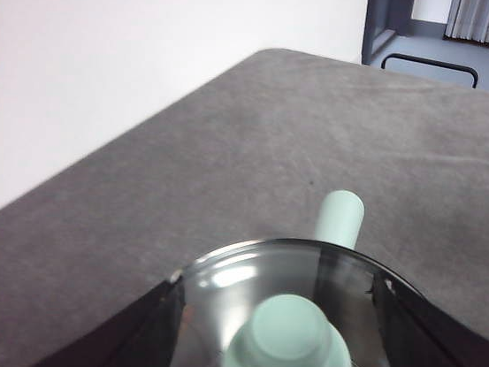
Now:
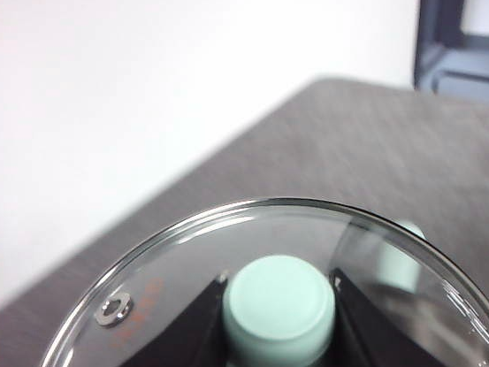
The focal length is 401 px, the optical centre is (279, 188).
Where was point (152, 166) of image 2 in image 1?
[73, 132]
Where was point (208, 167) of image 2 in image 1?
[140, 136]
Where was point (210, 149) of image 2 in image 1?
[144, 118]
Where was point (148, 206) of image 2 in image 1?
[68, 177]
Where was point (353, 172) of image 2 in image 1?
[296, 143]
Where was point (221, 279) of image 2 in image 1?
moved
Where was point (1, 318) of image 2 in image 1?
out of view
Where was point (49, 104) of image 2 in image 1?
out of view
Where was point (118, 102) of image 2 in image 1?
[29, 55]
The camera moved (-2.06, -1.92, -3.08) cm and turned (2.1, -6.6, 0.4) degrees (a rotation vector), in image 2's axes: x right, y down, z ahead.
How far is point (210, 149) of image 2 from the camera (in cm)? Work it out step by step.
In image 1: (144, 118)
Lens distortion: small
Without the rotation = (144, 118) rotated by (-2.1, 6.6, -0.4) degrees = (194, 136)
Parallax in x = 194 - 210 = -16 px
Pixels from centre = 194 - 279 = -85 px
Depth = (focal length * move right - pixels from centre * move ahead) / parallax = (401 * (-2.06) - (-85) * (-3.08)) / (-16) = (-826.06 - 261.8) / (-16) = -1087.86 / (-16) = 68.0 cm
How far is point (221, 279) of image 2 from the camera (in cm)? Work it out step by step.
In image 1: it moved, so can't triangulate
Depth ≈ 11.4 cm
